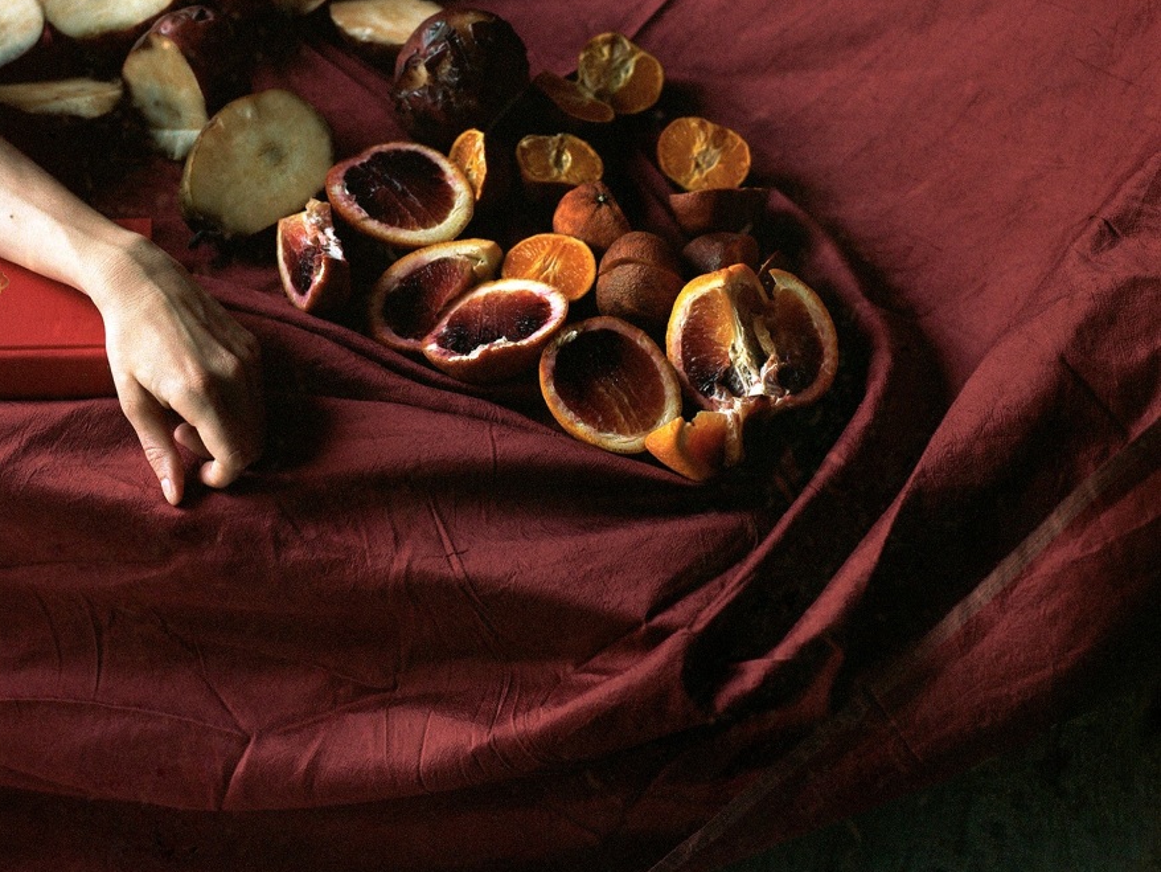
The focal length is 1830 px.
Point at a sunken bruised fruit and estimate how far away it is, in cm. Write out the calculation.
Location: (458, 74)
Edges: (402, 125), (511, 25)
Apparent span = sqrt((511 - 402)**2 + (125 - 25)**2) = 148 px
True span ~ 7.3 cm
Depth = focal length * true span / apparent span = 1830 * 7.3 / 148 = 90.3 cm
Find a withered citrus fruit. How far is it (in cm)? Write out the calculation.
Location: (751, 342)
Edges: (669, 324), (836, 359)
Apparent span = sqrt((836 - 669)**2 + (359 - 324)**2) = 171 px
True span ~ 7.7 cm
Depth = focal length * true span / apparent span = 1830 * 7.7 / 171 = 82.4 cm
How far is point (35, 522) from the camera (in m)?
0.80
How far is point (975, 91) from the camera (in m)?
0.90
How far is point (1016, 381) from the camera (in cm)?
78.2
